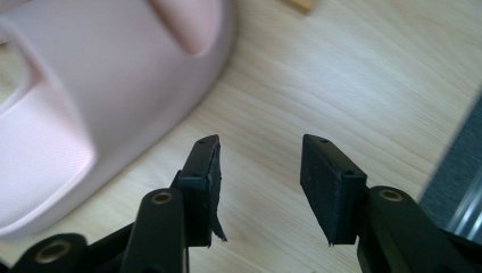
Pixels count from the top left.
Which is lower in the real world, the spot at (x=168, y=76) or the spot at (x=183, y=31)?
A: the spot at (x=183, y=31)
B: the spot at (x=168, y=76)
A
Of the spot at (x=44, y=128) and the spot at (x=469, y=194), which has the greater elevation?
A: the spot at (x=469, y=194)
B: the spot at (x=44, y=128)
B
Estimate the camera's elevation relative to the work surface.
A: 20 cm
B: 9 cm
A
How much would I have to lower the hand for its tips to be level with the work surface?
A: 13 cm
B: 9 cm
B
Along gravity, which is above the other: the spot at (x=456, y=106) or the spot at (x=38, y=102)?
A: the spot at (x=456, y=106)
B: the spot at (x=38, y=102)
B
